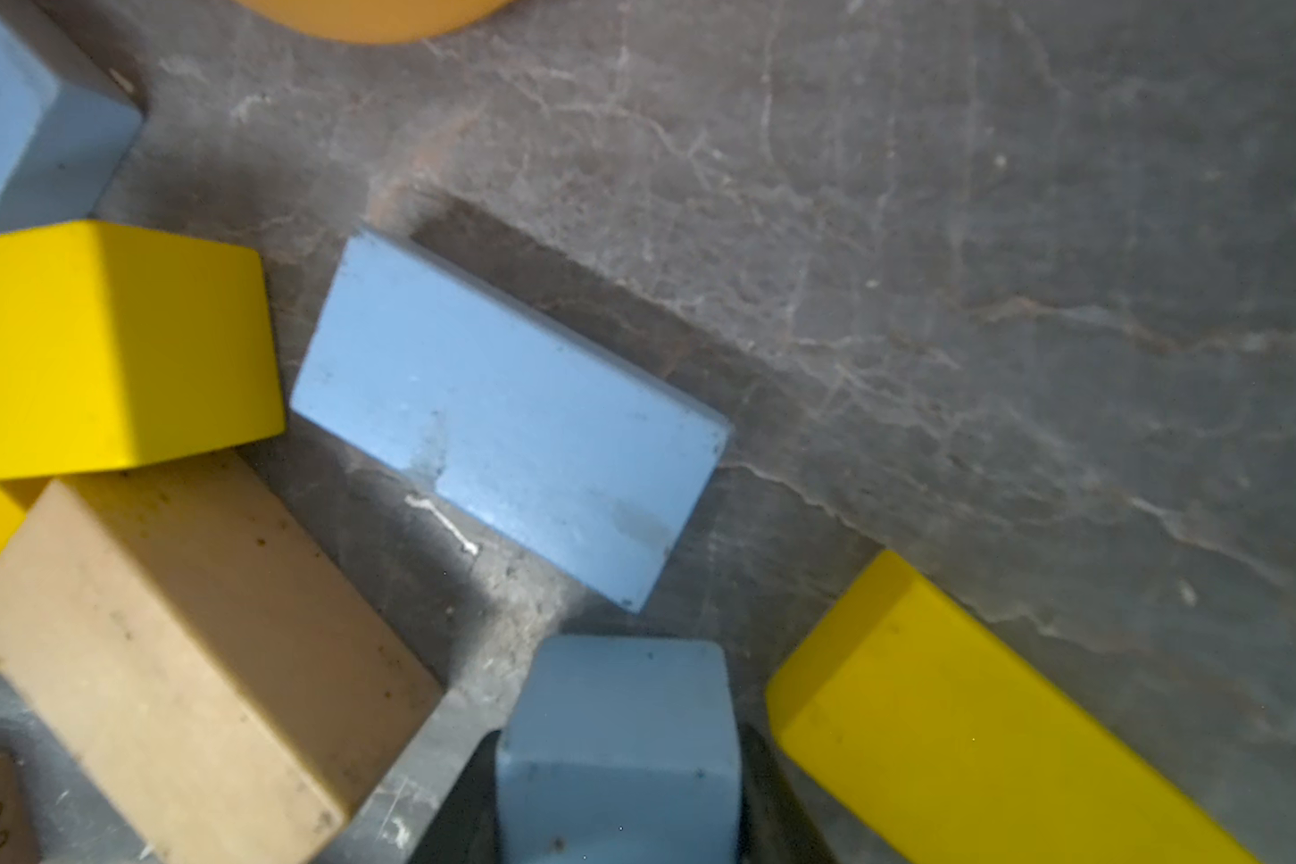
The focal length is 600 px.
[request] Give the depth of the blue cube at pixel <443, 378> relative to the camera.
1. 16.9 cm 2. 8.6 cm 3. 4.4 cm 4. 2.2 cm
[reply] 2. 8.6 cm
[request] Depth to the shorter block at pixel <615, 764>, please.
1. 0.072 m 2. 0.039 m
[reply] 1. 0.072 m
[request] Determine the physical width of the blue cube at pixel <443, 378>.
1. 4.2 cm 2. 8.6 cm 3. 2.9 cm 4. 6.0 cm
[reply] 3. 2.9 cm
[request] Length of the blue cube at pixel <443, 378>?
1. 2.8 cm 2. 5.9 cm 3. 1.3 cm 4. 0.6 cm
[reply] 2. 5.9 cm
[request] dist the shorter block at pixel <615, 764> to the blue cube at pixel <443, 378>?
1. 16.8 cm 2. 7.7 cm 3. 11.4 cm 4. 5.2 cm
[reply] 4. 5.2 cm
